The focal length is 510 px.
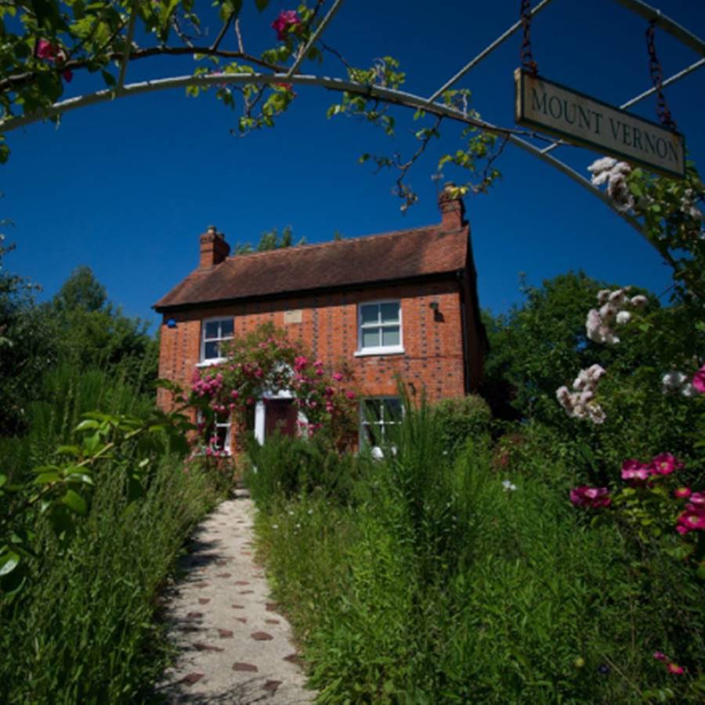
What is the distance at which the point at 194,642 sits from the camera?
3453 millimetres

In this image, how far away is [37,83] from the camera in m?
2.11

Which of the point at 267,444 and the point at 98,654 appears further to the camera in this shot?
the point at 267,444

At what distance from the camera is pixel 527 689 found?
6.59 feet

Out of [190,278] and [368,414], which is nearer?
[368,414]

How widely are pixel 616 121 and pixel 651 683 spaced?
2447mm

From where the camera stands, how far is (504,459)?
276 inches

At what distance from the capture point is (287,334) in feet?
47.6

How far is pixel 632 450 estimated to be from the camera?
396cm

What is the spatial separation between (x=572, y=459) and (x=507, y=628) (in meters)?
2.60

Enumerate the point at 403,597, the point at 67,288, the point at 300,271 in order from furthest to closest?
1. the point at 67,288
2. the point at 300,271
3. the point at 403,597

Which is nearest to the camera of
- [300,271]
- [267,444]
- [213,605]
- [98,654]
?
[98,654]

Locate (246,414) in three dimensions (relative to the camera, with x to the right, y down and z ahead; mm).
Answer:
(-2956, 1734, 14211)

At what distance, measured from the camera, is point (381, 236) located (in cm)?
1662

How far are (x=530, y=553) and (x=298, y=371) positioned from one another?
1055 cm

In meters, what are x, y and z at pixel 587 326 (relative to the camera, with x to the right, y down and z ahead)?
(1.75, -0.19, 3.78)

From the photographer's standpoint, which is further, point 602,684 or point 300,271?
point 300,271

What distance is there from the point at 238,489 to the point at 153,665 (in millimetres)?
8529

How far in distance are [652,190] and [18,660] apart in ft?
14.0

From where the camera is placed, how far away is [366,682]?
266cm

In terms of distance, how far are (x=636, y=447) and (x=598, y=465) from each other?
47cm

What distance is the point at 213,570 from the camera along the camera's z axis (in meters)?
5.09

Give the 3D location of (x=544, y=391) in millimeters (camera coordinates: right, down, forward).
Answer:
(2120, 429, 5648)
